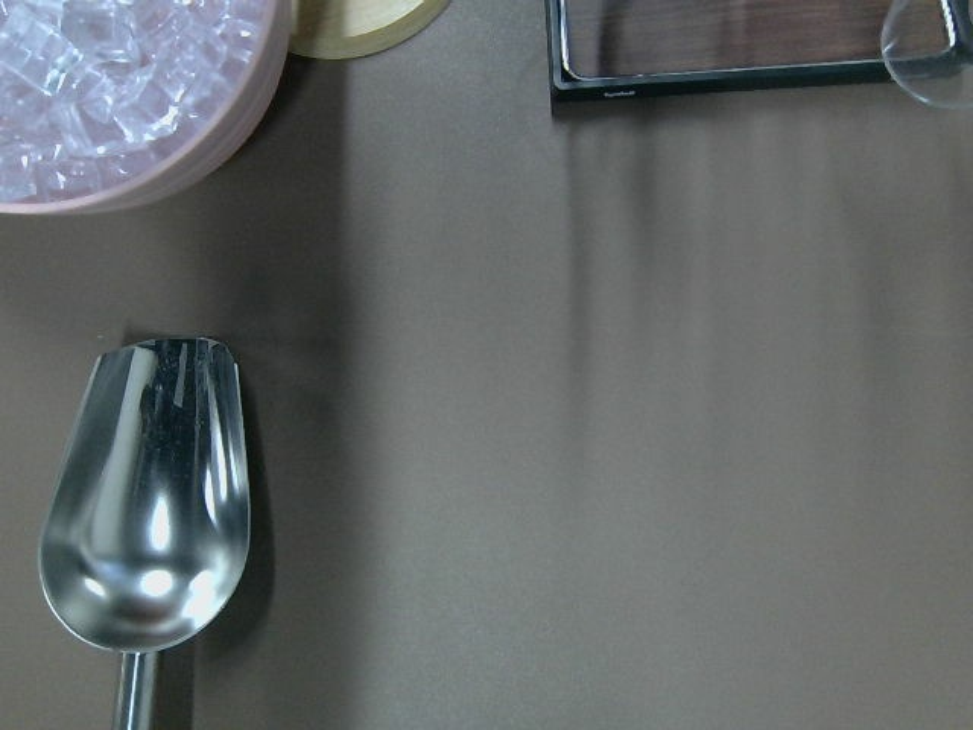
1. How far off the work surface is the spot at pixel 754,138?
Roughly 0.0 cm
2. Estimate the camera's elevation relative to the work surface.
Roughly 36.2 cm
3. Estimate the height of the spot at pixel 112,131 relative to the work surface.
Roughly 7.0 cm
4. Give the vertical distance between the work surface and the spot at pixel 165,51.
Roughly 6.7 cm
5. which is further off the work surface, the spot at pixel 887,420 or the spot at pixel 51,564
The spot at pixel 51,564
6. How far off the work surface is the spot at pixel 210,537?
Roughly 2.9 cm
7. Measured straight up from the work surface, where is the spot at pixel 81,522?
Roughly 3.7 cm
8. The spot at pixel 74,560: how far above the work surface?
Roughly 4.0 cm
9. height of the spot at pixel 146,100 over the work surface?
Roughly 6.9 cm
